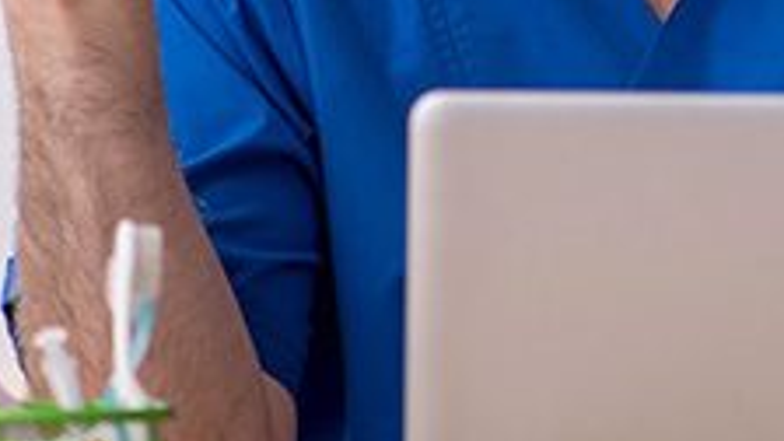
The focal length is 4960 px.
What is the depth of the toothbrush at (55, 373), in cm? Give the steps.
Edges: (51, 326), (69, 409)
Physical size parallel to the image plane ≈ 3.6 cm
Apparent size = √((69 - 51)² + (409 - 326)²) = 85 px
Depth = focal length × physical size / apparent size = 4960 × 3.6 / 85 = 210.1 cm
